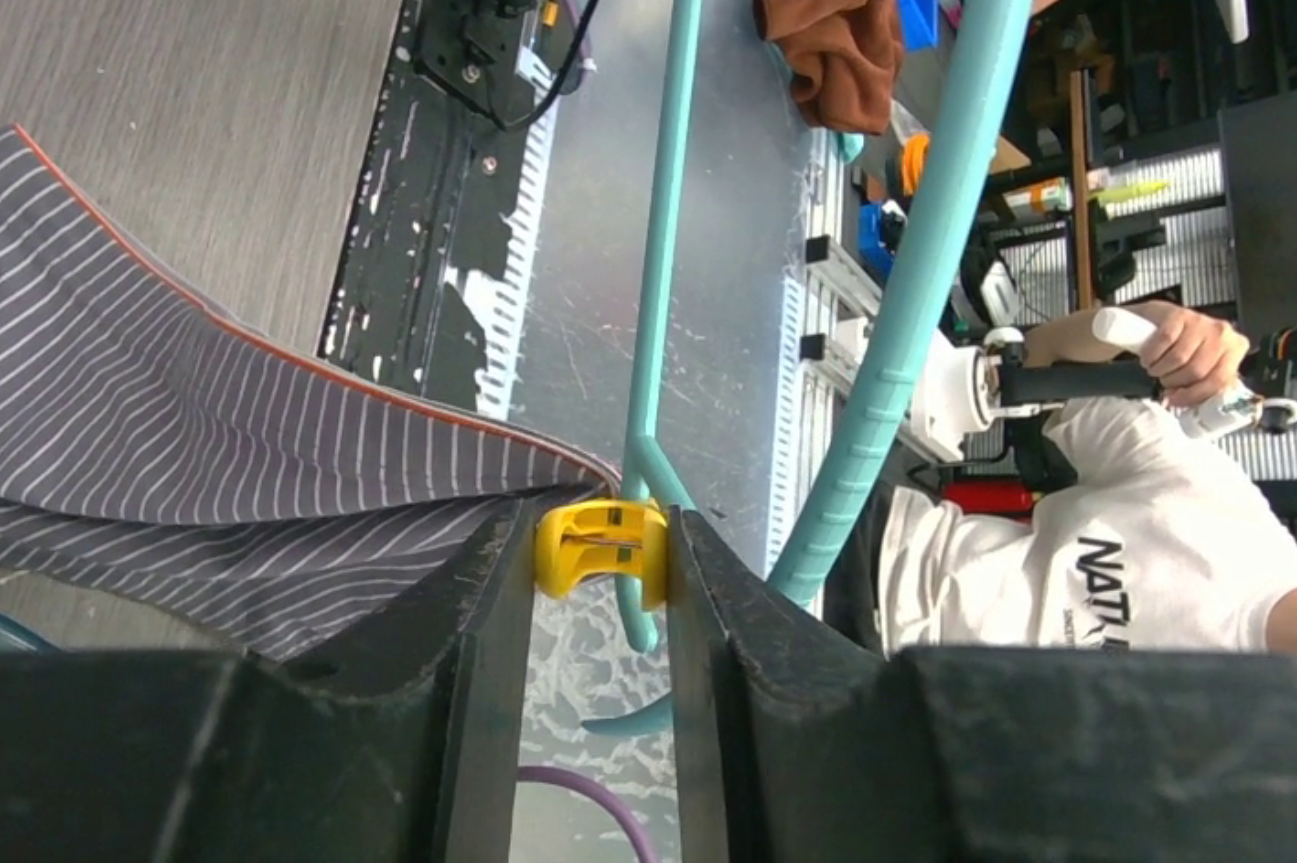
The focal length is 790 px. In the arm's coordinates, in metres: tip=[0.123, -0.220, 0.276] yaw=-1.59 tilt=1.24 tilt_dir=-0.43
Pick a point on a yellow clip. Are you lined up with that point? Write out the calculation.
Yellow clip: pixel (602, 534)
Spot straight below the gripper: (115, 547)
Error right in the image: about -0.009 m (measured parallel to the ground, though from here the point appears right of the landing spot)
Error up in the image: about -0.003 m
Image right, in the arm's axes = (cos(yaw), sin(yaw)) = (cos(-1.59), sin(-1.59)) = (-0.019, -1.000)
Image up, in the arm's axes = (-sin(yaw), cos(yaw)) = (1.000, -0.019)
Move = error right * image right + error up * image up = -0.009 * (-0.019, -1.000) + (-0.003) * (1.000, -0.019) = (-0.003, 0.009) m
Goal = tip + move = (0.123, -0.220) + (-0.003, 0.009) = (0.120, -0.211) m
Distance to move = sqrt((-0.003)^2 + 0.009^2) = 0.009 m
Lined up (within 0.02 m)? 0.009 < 0.02, so yes
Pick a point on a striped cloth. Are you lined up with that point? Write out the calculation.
Striped cloth: pixel (85, 437)
Spot straight below the gripper: (115, 547)
Error right in the image: about -0.014 m
Error up in the image: about 0.043 m
Image right, in the arm's axes = (cos(yaw), sin(yaw)) = (cos(-1.59), sin(-1.59)) = (-0.019, -1.000)
Image up, in the arm's axes = (-sin(yaw), cos(yaw)) = (1.000, -0.019)
Move = error right * image right + error up * image up = -0.014 * (-0.019, -1.000) + 0.043 * (1.000, -0.019) = (0.043, 0.013) m
Goal = tip + move = (0.123, -0.220) + (0.043, 0.013) = (0.166, -0.207) m
Distance to move = sqrt(0.043^2 + 0.013^2) = 0.045 m
Lined up (within 0.02 m)? 0.045 >= 0.02, so no
